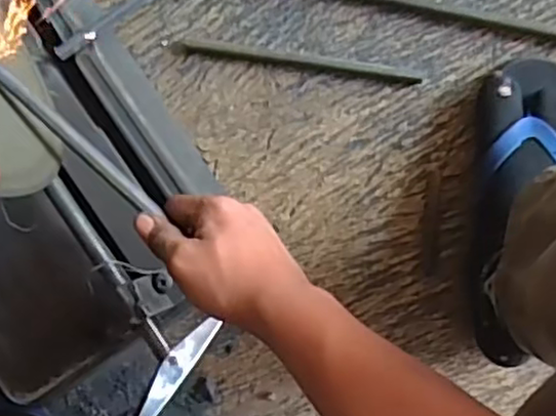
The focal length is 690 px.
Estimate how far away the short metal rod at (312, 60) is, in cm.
62.6
